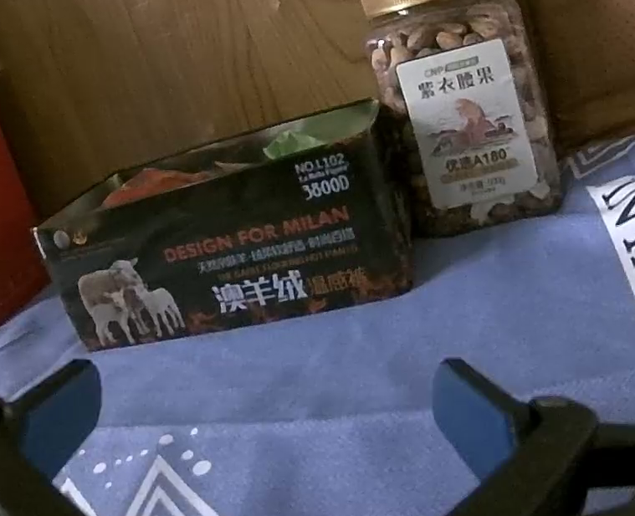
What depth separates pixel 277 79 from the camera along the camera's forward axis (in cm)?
44.4

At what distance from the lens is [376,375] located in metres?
0.245

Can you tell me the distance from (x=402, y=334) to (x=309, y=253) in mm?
64

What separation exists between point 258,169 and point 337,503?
16.3 cm

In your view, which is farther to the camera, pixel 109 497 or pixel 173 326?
pixel 173 326

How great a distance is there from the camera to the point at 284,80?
443 mm

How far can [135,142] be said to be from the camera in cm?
48.9

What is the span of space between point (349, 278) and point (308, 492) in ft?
0.430

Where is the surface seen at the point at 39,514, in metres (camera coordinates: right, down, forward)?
(-0.031, 0.030, 0.063)

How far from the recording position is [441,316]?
0.890 ft

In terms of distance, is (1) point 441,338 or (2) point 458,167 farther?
(2) point 458,167

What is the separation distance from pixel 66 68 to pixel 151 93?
82 millimetres

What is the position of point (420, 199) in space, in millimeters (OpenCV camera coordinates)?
(58, -33, 349)

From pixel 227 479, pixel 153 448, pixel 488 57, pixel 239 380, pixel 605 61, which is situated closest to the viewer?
pixel 227 479

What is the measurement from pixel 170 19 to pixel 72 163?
0.525ft

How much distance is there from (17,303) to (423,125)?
0.353m

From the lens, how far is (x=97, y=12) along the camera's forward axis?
440 mm

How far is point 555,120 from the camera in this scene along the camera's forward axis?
39.7 centimetres

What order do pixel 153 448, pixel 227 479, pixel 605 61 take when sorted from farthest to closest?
pixel 605 61, pixel 153 448, pixel 227 479

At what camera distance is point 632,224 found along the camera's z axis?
0.271 meters

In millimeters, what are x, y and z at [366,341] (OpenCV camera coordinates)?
(21, 37, 272)

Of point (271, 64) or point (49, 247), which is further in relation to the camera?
point (271, 64)

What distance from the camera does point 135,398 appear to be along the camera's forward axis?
11.17 inches
